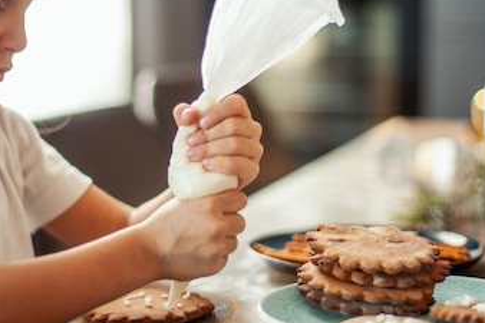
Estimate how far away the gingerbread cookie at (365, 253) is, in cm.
98.0
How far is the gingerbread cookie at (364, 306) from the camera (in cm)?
95.1
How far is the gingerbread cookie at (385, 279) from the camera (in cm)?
95.5
